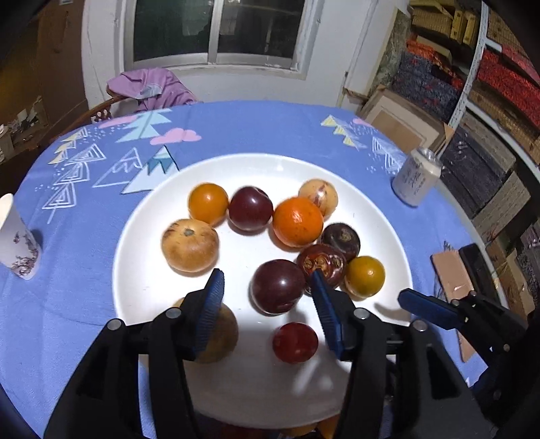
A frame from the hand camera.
<question>nearer the camera? the white plate at pixel [152, 276] or the purple garment at pixel [152, 88]</question>
<answer>The white plate</answer>
<question>Identify whichever of the fruit at pixel [297, 221] and the dark red fruit at pixel [277, 285] lies farther from the camera.</question>
<answer>The fruit</answer>
<question>camera to the white can at pixel [416, 177] distance pls</question>
<answer>10 inches</answer>
<question>Could you tell me how far apart the tan fruit at pixel [219, 334] and the purple garment at pixel [152, 88] really are?</question>
<answer>39 inches</answer>
<question>Does the fruit at pixel [297, 221] surpass 4 inches in width? Answer yes or no.</question>
<answer>No</answer>
